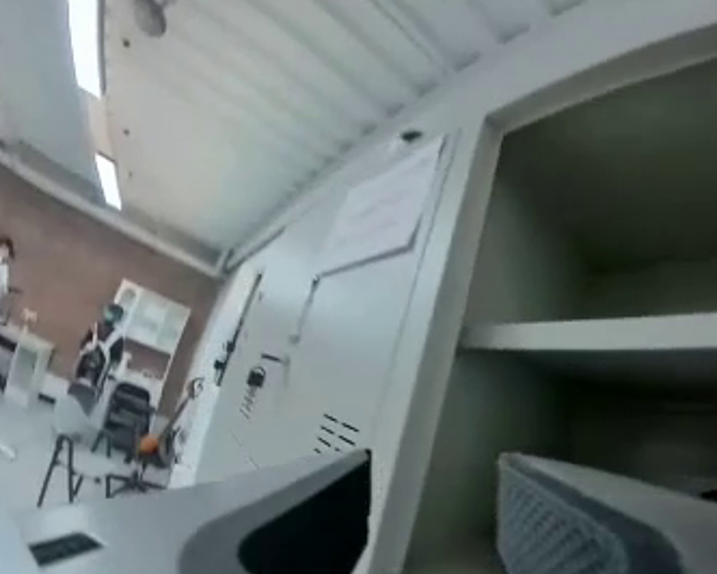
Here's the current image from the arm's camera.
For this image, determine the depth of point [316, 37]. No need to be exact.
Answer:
about 1.36 m
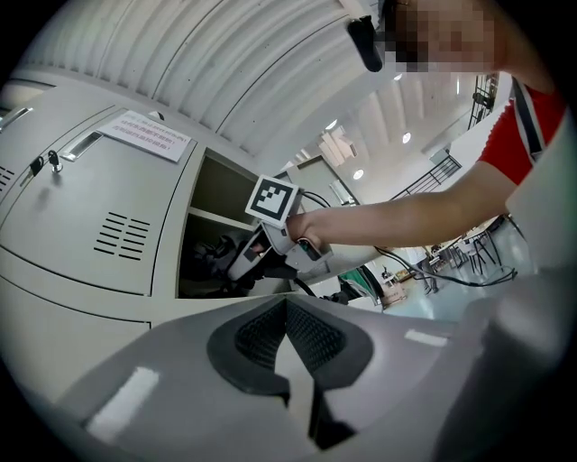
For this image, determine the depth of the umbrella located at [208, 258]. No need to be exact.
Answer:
about 0.24 m
